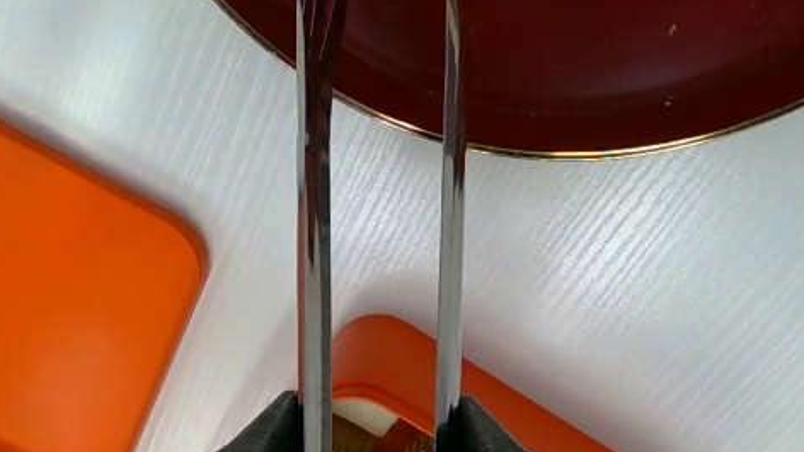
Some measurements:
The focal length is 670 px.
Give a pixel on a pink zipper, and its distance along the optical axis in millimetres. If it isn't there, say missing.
missing
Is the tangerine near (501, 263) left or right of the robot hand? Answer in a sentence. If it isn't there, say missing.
missing
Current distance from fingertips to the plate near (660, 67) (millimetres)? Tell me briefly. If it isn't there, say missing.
156 millimeters, roughly.
